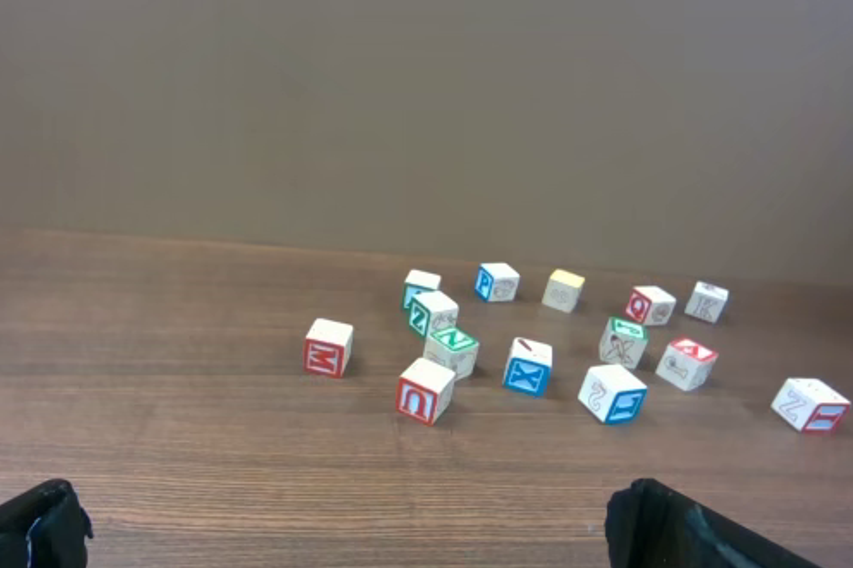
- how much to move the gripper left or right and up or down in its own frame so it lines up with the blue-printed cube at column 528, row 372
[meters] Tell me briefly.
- You'd move 0.131 metres right and 0.154 metres down.
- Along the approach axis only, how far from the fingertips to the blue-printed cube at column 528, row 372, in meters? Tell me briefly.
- Around 0.287 metres forward.
